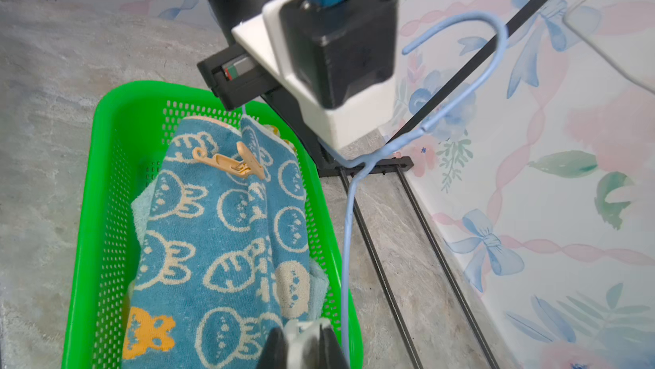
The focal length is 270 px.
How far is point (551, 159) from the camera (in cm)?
49.2
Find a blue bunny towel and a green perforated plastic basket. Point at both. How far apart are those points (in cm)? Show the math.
Blue bunny towel: at (222, 281), depth ≈ 25.1 cm
Green perforated plastic basket: at (143, 109), depth ≈ 33.1 cm
Offset in the image plane ≈ 21.2 cm
Depth offset = 33.1 - 25.1 = 8.0 cm
Distance = √(offset in the image plane² + depth offset²) = √(21.2² + 8.0²) = 22.7 cm
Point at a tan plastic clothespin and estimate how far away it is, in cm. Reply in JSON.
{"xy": [243, 167], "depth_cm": 26.4}
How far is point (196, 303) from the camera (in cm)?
24.2
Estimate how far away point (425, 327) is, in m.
0.485
